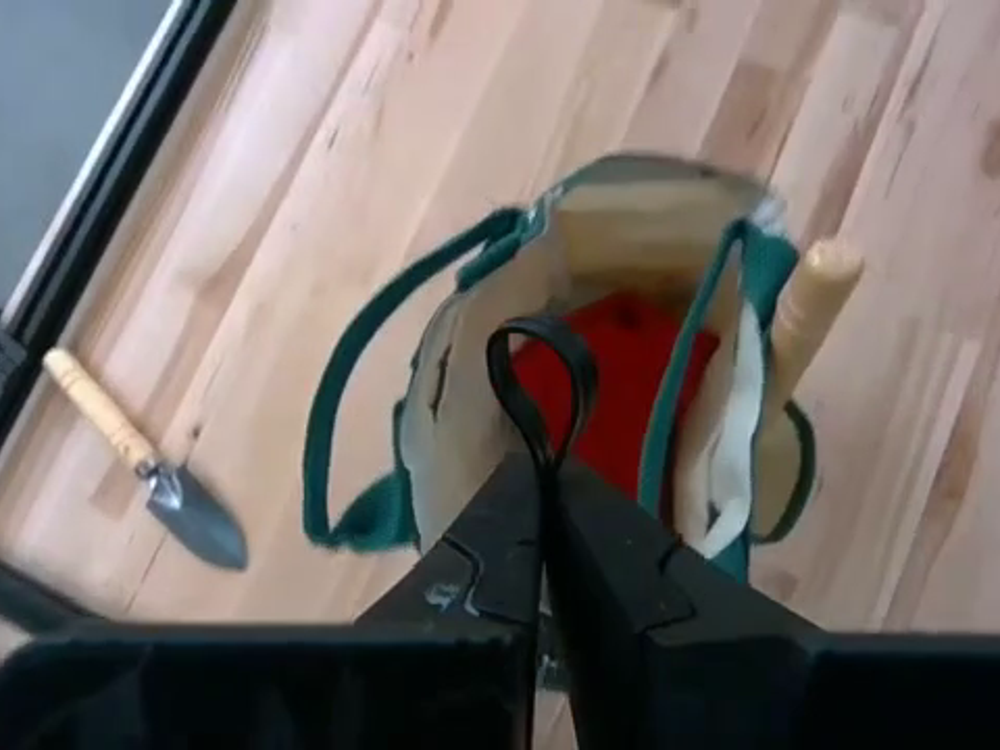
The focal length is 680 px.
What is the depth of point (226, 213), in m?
0.42
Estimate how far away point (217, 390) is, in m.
0.40
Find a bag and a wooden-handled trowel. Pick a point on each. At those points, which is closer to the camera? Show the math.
Bag: pixel (659, 228), depth ≈ 28.8 cm
Wooden-handled trowel: pixel (186, 509), depth ≈ 38.5 cm
Compare the depths: 28.8 < 38.5
Closer to the camera: bag
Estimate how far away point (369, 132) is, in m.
0.42
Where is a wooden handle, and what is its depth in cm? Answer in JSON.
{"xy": [98, 407], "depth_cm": 39.4}
